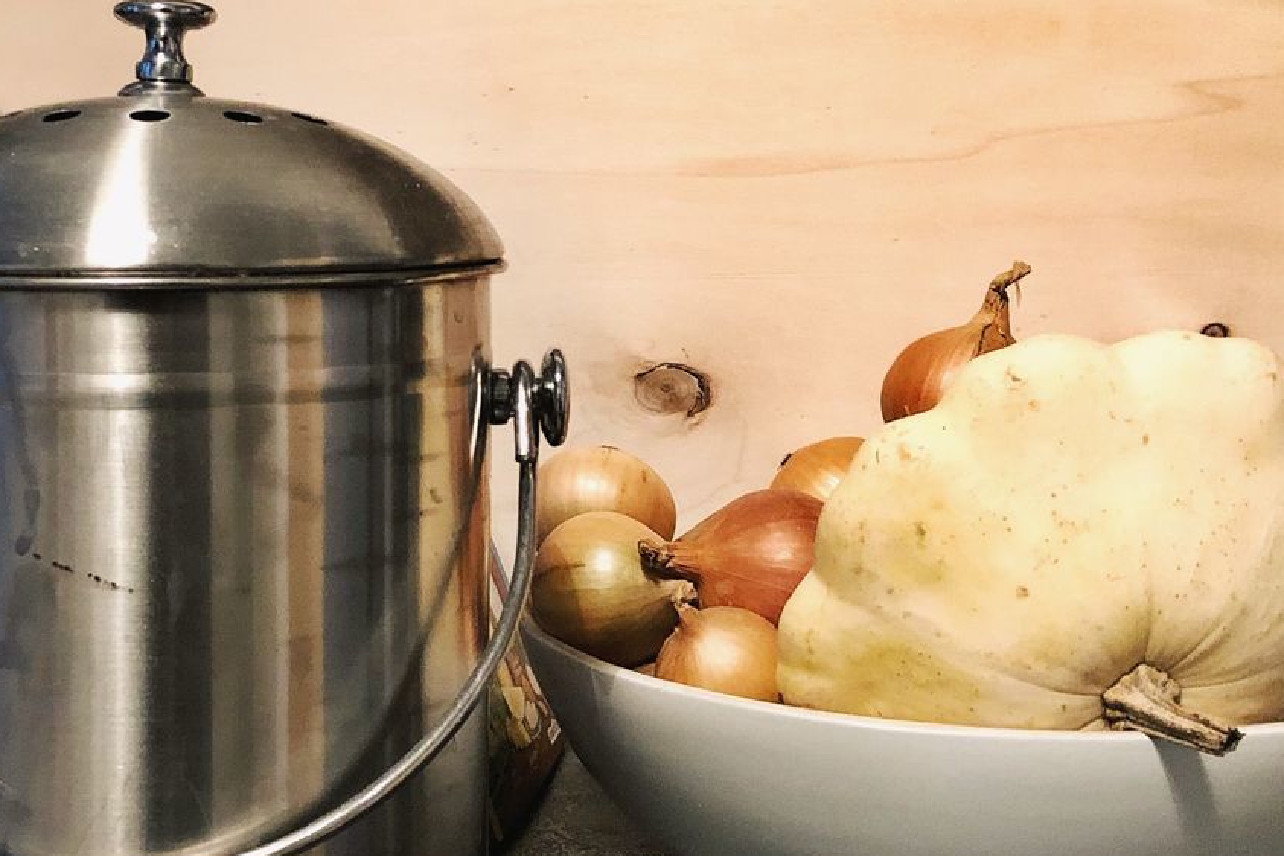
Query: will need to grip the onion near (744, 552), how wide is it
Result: ~50 mm.
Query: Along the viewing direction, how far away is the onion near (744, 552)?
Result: ~834 mm.
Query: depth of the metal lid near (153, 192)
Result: ~652 mm.
